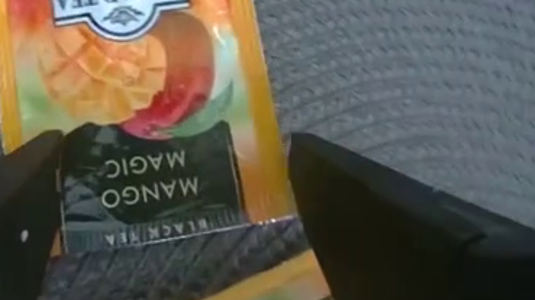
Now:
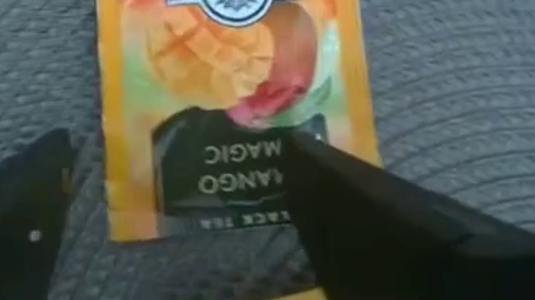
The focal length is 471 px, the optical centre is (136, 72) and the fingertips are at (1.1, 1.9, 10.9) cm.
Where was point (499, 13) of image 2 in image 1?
[373, 13]
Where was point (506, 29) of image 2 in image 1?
[381, 28]
